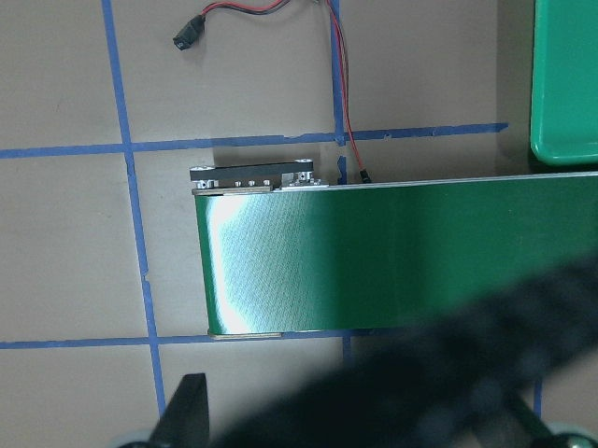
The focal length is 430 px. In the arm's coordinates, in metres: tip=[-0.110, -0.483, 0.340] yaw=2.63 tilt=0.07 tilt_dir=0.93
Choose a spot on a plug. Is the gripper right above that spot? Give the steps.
Plug: pixel (188, 36)
Spot straight below the gripper: (318, 232)
Gap right in the image ≈ -0.129 m
Gap up in the image ≈ 0.199 m
Image right, in the arm's axes = (cos(yaw), sin(yaw)) = (cos(2.63), sin(2.63)) = (-0.872, 0.490)
Image up, in the arm's axes = (-sin(yaw), cos(yaw)) = (-0.490, -0.872)
Move = gap right * image right + gap up * image up = -0.129 * (-0.872, 0.490) + 0.199 * (-0.490, -0.872) = (0.015, -0.237) m
Goal = tip + move = (-0.110, -0.483) + (0.015, -0.237) = (-0.095, -0.720) m
Distance to move = sqrt(0.015^2 + (-0.237)^2) = 0.237 m
Lined up (within 0.02 m)? 0.237 >= 0.02, so no
